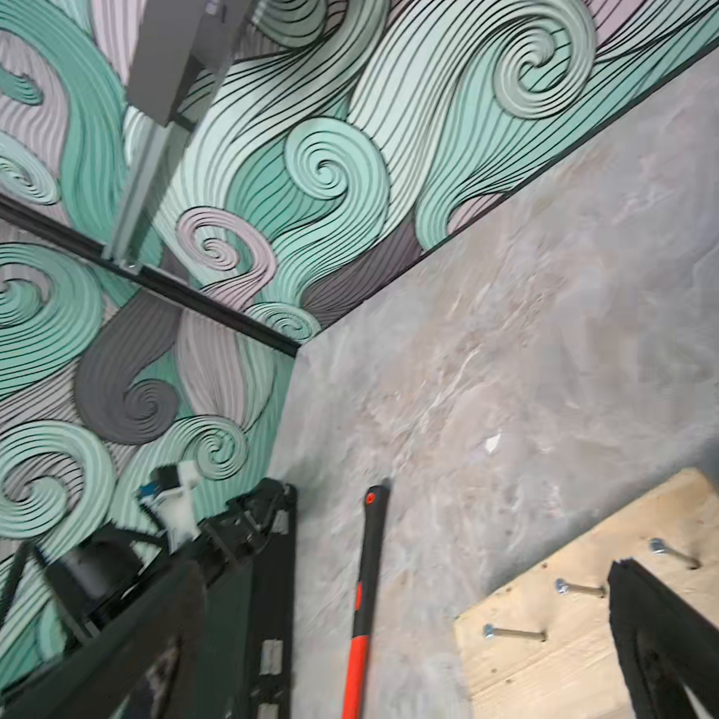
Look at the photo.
To be level with the black handle at 374,500, the gripper must still advance 29.2 cm.
Measured from the fingertips, the nail at 658,545 is 19.7 cm away.
The TCP must translate sideways to align with the black handle at 374,500, by 3.1 cm to the left.
